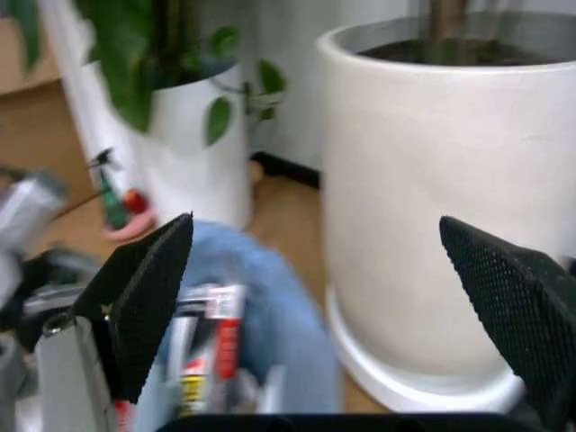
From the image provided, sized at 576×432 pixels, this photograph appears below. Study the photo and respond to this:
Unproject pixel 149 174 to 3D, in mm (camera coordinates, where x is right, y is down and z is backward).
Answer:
(-436, -103, -930)

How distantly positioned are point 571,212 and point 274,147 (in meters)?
1.046

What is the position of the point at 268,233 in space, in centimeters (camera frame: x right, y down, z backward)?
(-6.0, 4.4, -104.8)

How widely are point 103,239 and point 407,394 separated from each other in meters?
1.124

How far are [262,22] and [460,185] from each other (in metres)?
0.994

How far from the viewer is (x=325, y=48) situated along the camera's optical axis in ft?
1.445

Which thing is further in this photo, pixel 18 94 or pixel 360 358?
pixel 18 94

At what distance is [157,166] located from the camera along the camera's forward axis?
35.31 inches

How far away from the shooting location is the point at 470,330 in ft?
1.410

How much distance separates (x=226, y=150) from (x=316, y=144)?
0.394 meters

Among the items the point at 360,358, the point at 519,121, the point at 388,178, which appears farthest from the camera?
the point at 360,358

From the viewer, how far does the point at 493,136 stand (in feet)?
1.016

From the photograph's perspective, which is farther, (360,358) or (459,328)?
(360,358)

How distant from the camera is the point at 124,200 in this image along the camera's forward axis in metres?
1.144

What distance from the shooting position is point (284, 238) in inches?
40.05

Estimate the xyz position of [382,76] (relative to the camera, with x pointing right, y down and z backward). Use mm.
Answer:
(117, -125, -345)

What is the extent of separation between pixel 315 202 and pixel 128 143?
2.485ft

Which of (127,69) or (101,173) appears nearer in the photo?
(127,69)

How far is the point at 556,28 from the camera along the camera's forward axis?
1.559ft

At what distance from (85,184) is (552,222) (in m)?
1.555

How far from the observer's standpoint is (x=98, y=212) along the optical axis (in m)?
1.256

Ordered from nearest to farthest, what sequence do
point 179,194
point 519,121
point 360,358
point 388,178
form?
point 519,121, point 388,178, point 360,358, point 179,194

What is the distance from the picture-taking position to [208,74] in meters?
0.890
